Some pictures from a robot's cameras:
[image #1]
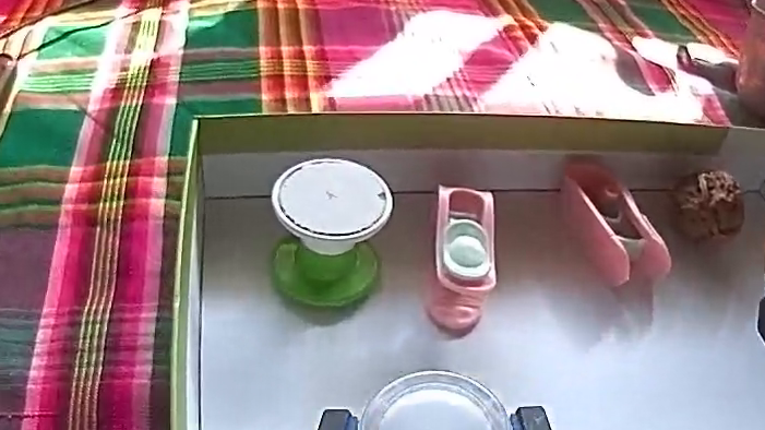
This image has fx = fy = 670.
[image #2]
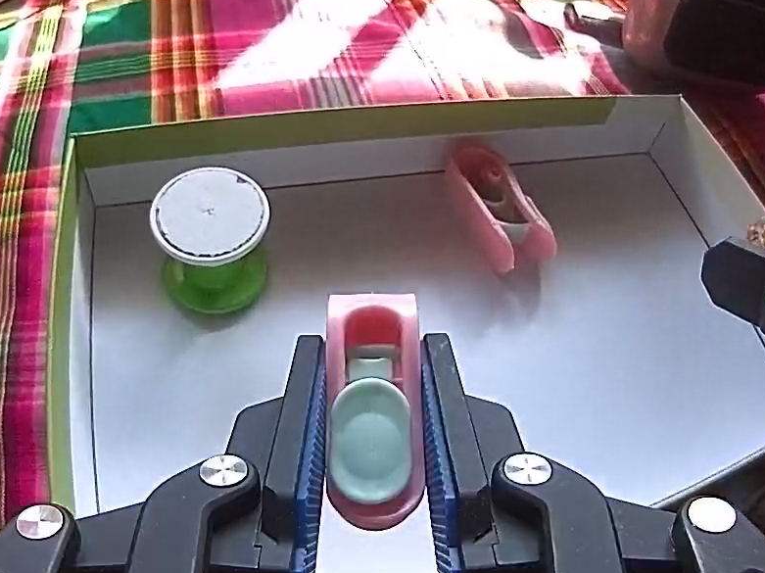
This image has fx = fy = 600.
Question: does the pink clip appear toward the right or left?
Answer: right

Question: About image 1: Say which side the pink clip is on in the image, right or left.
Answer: right

